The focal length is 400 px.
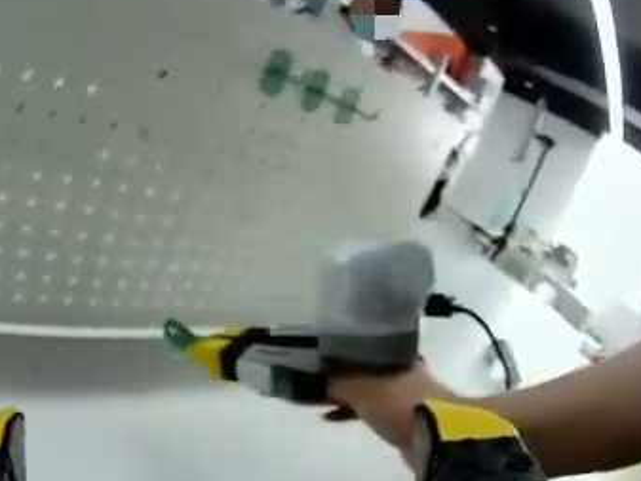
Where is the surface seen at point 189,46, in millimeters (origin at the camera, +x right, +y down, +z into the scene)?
(-98, -156, 284)

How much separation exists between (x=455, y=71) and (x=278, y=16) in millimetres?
4814

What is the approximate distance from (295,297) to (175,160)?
0.283 m

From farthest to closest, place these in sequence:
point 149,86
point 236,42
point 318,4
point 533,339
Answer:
point 318,4, point 533,339, point 236,42, point 149,86

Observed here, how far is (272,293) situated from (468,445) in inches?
17.37

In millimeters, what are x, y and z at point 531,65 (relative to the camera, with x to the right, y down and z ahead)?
(2726, -2008, 4146)

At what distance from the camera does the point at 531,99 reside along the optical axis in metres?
4.786

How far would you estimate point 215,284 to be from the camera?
446 millimetres

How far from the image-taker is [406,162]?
1.781 feet

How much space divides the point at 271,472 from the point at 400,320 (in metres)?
0.230

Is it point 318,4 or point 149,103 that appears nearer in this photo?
point 149,103

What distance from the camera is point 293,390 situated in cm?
25.4

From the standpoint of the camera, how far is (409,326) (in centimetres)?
23.3

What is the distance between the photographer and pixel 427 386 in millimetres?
226

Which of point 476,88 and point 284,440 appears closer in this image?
point 284,440

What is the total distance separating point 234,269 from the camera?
1.478 feet

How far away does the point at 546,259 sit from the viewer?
132.23 inches

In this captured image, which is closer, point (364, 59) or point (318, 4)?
point (364, 59)

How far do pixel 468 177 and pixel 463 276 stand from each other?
3994 millimetres

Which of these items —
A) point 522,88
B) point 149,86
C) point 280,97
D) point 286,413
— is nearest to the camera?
point 149,86

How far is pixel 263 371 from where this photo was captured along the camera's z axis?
256mm

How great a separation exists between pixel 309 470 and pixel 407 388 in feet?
0.708

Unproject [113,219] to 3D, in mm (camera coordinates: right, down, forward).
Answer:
(-182, -18, 324)
